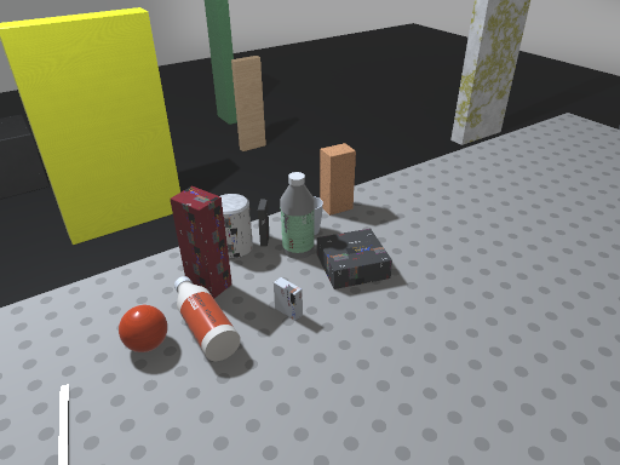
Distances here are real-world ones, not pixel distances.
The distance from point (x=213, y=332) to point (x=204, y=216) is 18.4 cm.
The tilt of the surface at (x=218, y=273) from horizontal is 90 deg.
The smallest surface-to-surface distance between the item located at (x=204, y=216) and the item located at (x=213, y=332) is 0.7 cm.
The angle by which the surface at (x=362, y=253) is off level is 0 deg.
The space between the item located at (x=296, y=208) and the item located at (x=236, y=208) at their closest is 6.1 cm.
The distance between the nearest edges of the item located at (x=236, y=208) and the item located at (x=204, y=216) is 5.1 cm.
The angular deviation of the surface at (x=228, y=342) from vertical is 0 deg.
